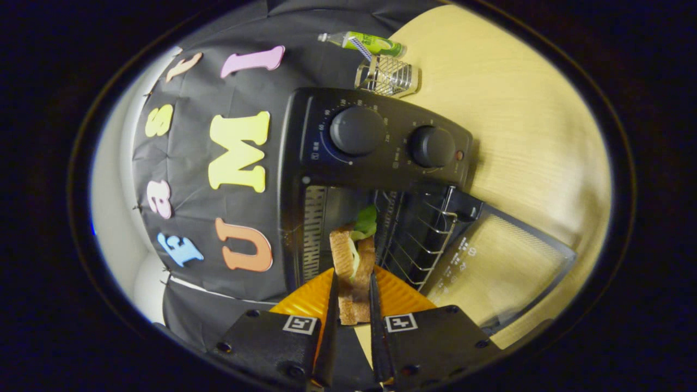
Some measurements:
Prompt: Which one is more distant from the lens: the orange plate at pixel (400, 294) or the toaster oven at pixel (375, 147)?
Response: Between the orange plate at pixel (400, 294) and the toaster oven at pixel (375, 147), the greater distance from the camera belongs to the toaster oven.

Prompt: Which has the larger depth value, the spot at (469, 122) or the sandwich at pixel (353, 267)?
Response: Comparing the spot at (469, 122) with the sandwich at pixel (353, 267), the object at greater depth is the spot at (469, 122).

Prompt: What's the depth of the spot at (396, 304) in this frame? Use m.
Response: The spot at (396, 304) is at a depth of 0.077 metres.

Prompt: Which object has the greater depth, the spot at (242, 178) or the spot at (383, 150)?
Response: Of the spot at (242, 178) and the spot at (383, 150), the camera is farther from the spot at (242, 178).

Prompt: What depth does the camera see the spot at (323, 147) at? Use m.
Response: The scene depth at the spot at (323, 147) is 0.111 metres.

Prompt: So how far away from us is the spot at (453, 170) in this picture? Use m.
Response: The photo places the spot at (453, 170) at a depth of 0.147 metres.

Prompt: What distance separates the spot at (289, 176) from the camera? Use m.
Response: Measured from the camera, the spot at (289, 176) is 0.112 metres away.

